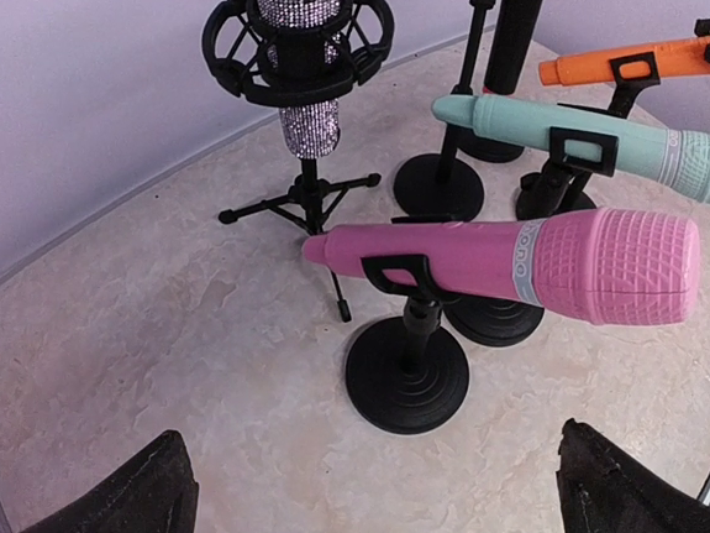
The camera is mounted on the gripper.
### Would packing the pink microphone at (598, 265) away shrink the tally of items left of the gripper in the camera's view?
no

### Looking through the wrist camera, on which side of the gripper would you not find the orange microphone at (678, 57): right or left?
left

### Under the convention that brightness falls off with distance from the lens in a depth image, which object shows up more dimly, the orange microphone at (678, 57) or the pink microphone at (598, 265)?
the orange microphone

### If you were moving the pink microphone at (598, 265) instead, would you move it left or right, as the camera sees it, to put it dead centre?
left

